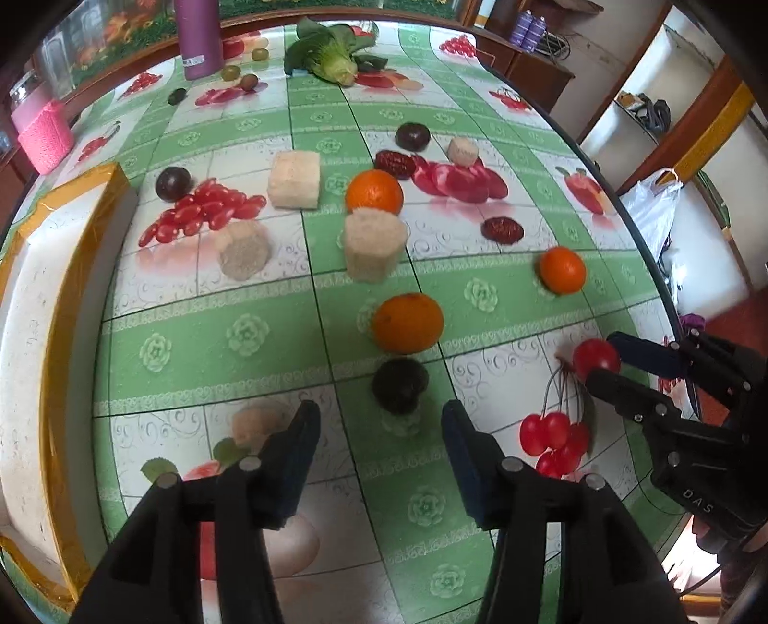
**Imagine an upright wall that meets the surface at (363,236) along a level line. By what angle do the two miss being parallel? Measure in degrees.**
Roughly 85°

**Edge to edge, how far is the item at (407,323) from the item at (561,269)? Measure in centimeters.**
Roughly 9.1 cm

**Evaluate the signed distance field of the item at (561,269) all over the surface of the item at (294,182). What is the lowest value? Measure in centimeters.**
Roughly 14.5 cm

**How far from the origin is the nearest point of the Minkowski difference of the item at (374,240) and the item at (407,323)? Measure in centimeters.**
Roughly 1.7 cm

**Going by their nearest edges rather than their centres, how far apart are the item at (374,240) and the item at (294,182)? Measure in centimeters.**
Roughly 3.0 cm

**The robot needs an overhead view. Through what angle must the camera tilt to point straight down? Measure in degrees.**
Roughly 25°

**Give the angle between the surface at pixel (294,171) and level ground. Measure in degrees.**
Roughly 26°

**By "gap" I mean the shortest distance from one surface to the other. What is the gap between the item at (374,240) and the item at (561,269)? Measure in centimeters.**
Roughly 9.8 cm

